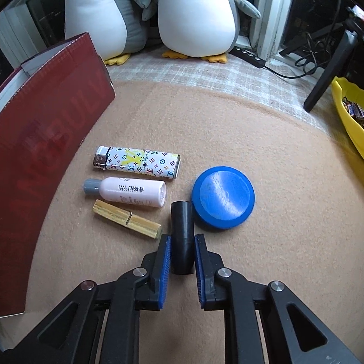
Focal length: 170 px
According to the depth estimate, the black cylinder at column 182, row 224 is 12 centimeters from the camera.
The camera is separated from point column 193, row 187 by 14 centimeters.
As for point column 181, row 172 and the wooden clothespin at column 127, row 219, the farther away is point column 181, row 172.
